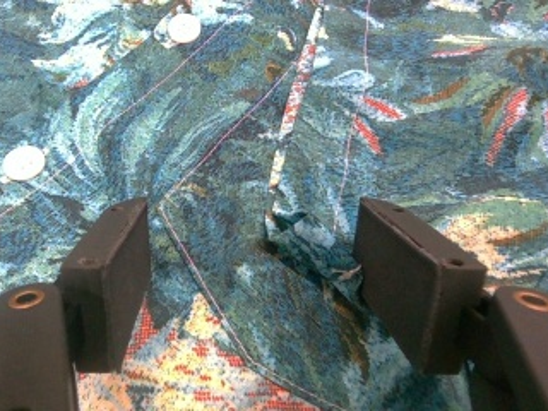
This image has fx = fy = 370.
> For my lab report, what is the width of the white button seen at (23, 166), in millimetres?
18 millimetres
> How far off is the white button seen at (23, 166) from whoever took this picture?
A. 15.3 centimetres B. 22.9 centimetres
A
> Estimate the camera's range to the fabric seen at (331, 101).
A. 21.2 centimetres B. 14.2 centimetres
B
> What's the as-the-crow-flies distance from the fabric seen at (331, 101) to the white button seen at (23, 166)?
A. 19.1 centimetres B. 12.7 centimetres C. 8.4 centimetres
B
